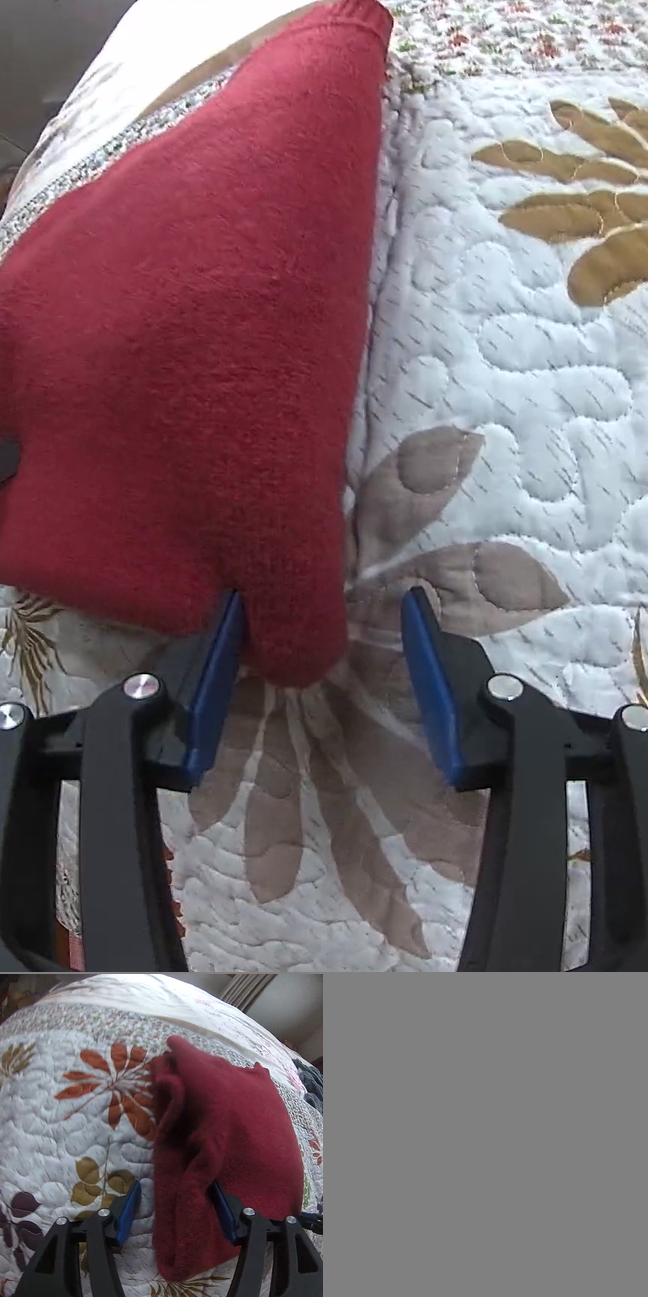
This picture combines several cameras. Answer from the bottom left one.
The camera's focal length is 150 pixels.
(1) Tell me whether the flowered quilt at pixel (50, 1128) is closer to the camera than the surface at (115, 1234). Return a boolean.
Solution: false
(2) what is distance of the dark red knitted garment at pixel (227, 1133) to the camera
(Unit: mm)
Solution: 117
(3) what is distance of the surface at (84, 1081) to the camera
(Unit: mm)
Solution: 139
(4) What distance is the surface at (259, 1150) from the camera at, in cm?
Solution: 12.5
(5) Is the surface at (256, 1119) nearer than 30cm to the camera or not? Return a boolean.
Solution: true
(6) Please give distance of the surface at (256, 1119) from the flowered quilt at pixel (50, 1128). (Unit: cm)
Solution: 20.0
